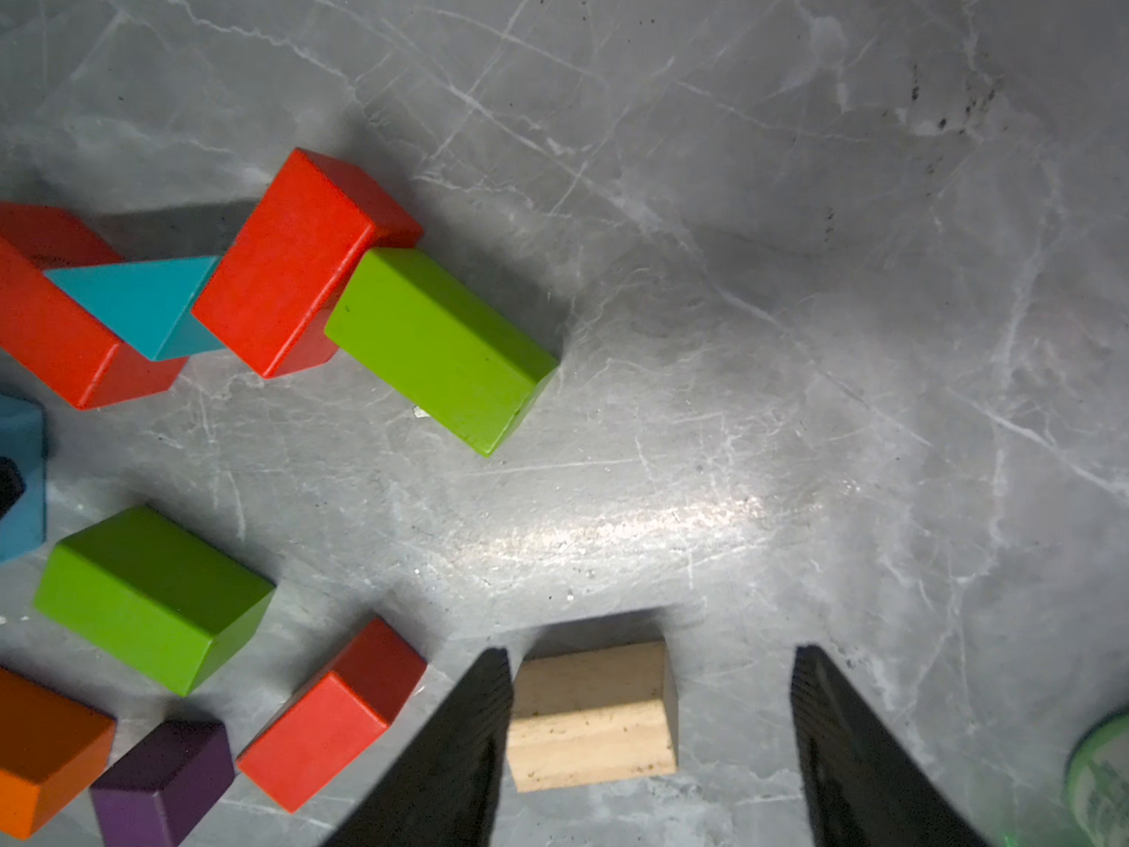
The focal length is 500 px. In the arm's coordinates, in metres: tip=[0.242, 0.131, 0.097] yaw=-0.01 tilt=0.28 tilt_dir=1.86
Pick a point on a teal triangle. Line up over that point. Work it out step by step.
Teal triangle: at (139, 297)
Spot straight below the gripper: (651, 491)
Offset right in the picture ≈ -0.155 m
Offset up in the picture ≈ 0.064 m
Picture right, in the arm's axes = (cos(yaw), sin(yaw)) = (cos(-0.01), sin(-0.01)) = (1.000, -0.010)
Picture up, in the arm's axes = (-sin(yaw), cos(yaw)) = (0.010, 1.000)
Move = offset right × picture right + offset up × picture up = -0.155 × (1.000, -0.010) + 0.064 × (0.010, 1.000) = (-0.154, 0.066) m
Goal = tip + move = (0.242, 0.131) + (-0.154, 0.066) = (0.088, 0.197) m
Length of the move = √((-0.154)² + 0.066²) = 0.168 m
Lined up before the move (within 0.02 m)? 0.168 ≥ 0.02, so no
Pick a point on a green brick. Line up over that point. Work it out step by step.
Green brick: at (139, 586)
Spot straight below the gripper: (651, 491)
Offset right in the picture ≈ -0.179 m
Offset up in the picture ≈ -0.028 m
Picture right, in the arm's axes = (cos(yaw), sin(yaw)) = (cos(-0.01), sin(-0.01)) = (1.000, -0.010)
Picture up, in the arm's axes = (-sin(yaw), cos(yaw)) = (0.010, 1.000)
Move = offset right × picture right + offset up × picture up = -0.179 × (1.000, -0.010) + (-0.028) × (0.010, 1.000) = (-0.179, -0.026) m
Goal = tip + move = (0.242, 0.131) + (-0.179, -0.026) = (0.063, 0.105) m
Length of the move = √((-0.179)² + (-0.026)²) = 0.181 m
Lined up before the move (within 0.02 m)? 0.181 ≥ 0.02, so no
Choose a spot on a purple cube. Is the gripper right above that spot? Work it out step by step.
Purple cube: at (168, 780)
Spot straight below the gripper: (651, 491)
Offset right in the picture ≈ -0.188 m
Offset up in the picture ≈ -0.111 m
Picture right, in the arm's axes = (cos(yaw), sin(yaw)) = (cos(-0.01), sin(-0.01)) = (1.000, -0.010)
Picture up, in the arm's axes = (-sin(yaw), cos(yaw)) = (0.010, 1.000)
Move = offset right × picture right + offset up × picture up = -0.188 × (1.000, -0.010) + (-0.111) × (0.010, 1.000) = (-0.189, -0.109) m
Goal = tip + move = (0.242, 0.131) + (-0.189, -0.109) = (0.053, 0.022) m
Length of the move = √((-0.189)² + (-0.109)²) = 0.218 m
Lined up (within 0.02 m)? 0.218 ≥ 0.02, so no
